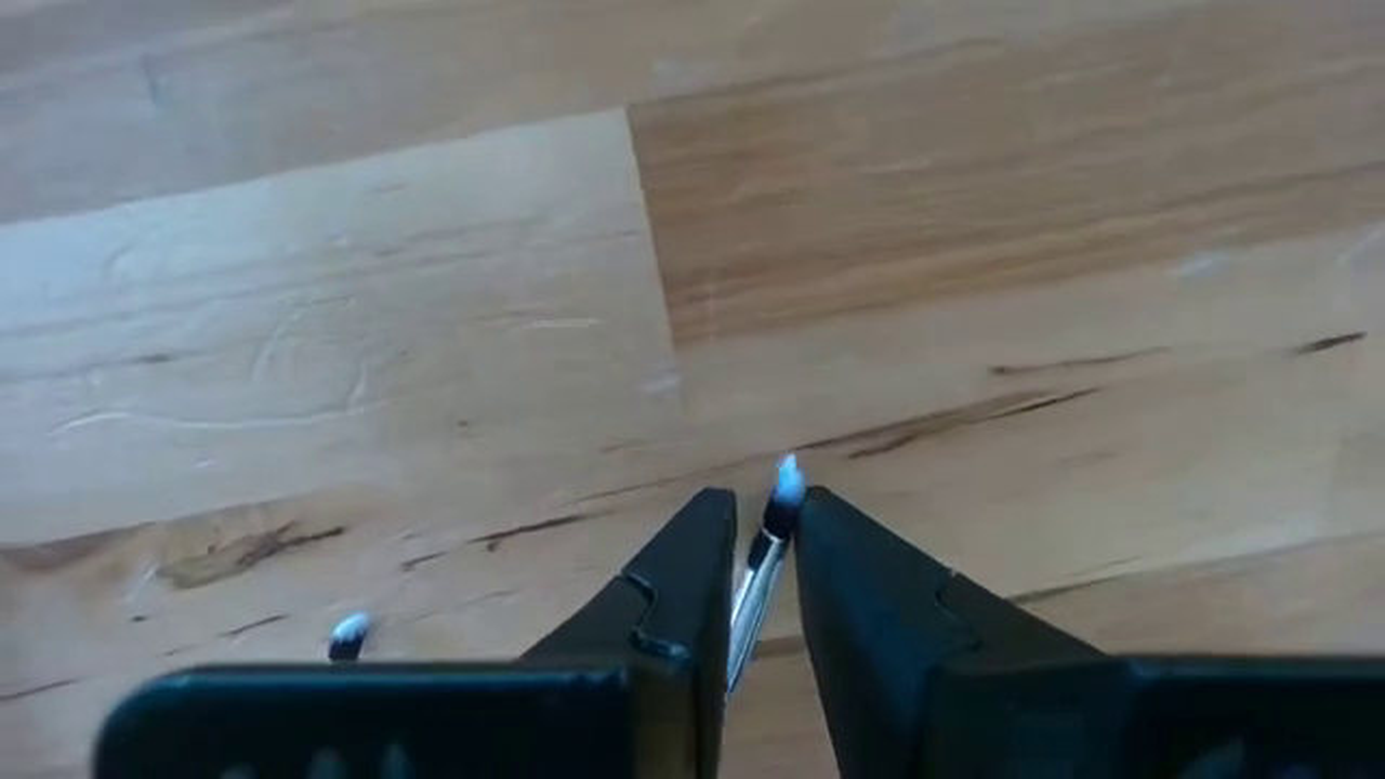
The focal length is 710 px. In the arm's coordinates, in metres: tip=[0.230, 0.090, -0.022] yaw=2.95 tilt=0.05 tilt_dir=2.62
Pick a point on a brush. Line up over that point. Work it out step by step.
Brush: at (752, 596)
Spot straight below the gripper: (773, 512)
Offset right in the picture: about -0.004 m
Offset up in the picture: about -0.006 m
Picture right, in the arm's axes = (cos(yaw), sin(yaw)) = (cos(2.95), sin(2.95)) = (-0.982, 0.190)
Picture up, in the arm's axes = (-sin(yaw), cos(yaw)) = (-0.190, -0.982)
Move = offset right * picture right + offset up * picture up = -0.004 * (-0.982, 0.190) + (-0.006) * (-0.190, -0.982) = (0.005, 0.005) m
New position = tip + move = (0.230, 0.090) + (0.005, 0.005) = (0.235, 0.095) m
Distance to move = sqrt(0.005^2 + 0.005^2) = 0.007 m
Lined up to begin with (within 0.02 m)? 0.007 < 0.02, so yes
